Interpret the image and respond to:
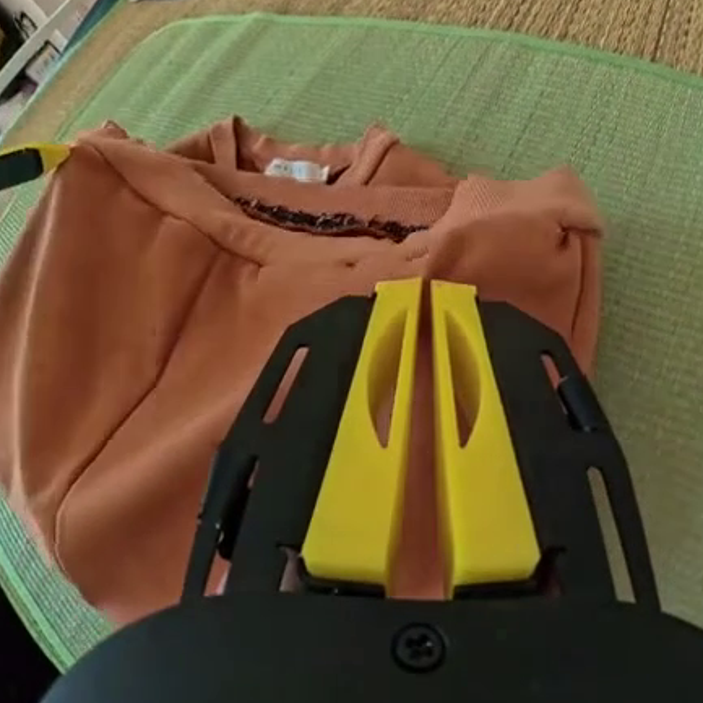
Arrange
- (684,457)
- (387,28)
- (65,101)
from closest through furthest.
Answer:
1. (684,457)
2. (387,28)
3. (65,101)

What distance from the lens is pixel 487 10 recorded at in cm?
38.6

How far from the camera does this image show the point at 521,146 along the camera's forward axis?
32.8 cm

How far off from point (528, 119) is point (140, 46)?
0.720 m

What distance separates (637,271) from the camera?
0.265m

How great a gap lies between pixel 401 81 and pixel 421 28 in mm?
88

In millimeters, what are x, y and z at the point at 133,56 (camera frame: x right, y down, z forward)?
(-406, -500, 653)

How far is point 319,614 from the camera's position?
53mm

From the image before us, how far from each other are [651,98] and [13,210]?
2.942 feet

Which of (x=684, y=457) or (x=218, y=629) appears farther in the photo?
(x=684, y=457)

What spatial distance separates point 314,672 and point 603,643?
35 millimetres

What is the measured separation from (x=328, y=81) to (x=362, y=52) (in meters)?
0.053

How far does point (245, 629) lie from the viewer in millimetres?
52

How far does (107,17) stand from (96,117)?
447 millimetres

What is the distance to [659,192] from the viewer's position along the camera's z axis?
0.272m

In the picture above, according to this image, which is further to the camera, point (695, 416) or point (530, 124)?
point (530, 124)

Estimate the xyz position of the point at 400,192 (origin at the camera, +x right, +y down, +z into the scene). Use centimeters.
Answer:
(3.6, -12.1, 33.1)

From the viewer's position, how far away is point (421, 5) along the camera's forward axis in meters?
0.425

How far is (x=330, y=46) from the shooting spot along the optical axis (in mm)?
452

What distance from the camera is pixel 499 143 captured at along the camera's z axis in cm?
33.7

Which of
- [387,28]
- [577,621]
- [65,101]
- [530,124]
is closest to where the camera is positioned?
[577,621]

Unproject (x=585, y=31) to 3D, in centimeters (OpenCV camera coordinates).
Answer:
(22.5, -31.4, 33.6)

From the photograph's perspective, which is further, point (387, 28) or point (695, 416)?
point (387, 28)
